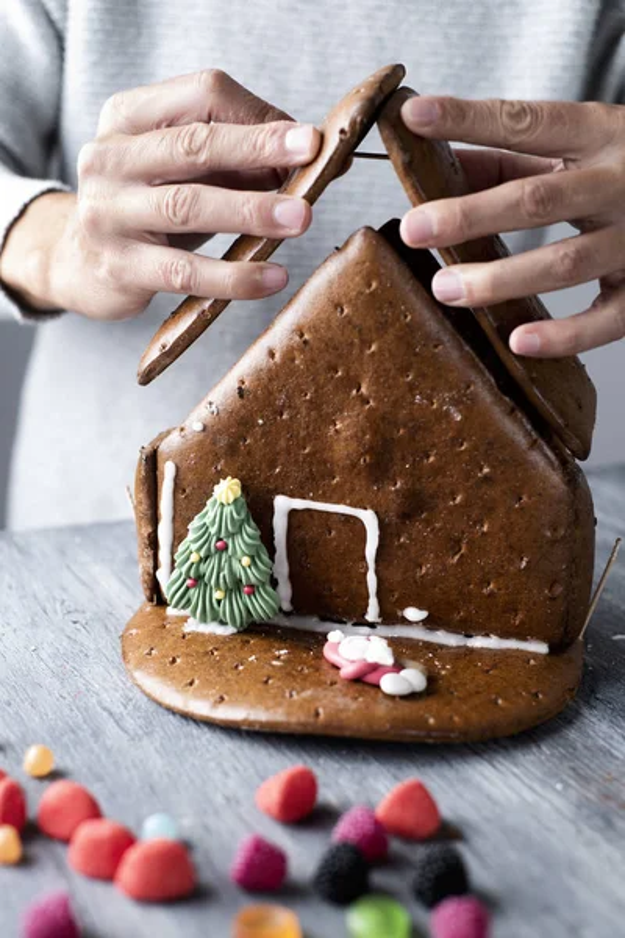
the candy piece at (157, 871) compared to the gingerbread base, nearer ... the candy piece
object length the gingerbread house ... 26.1 cm
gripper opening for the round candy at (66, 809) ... 2.1 cm
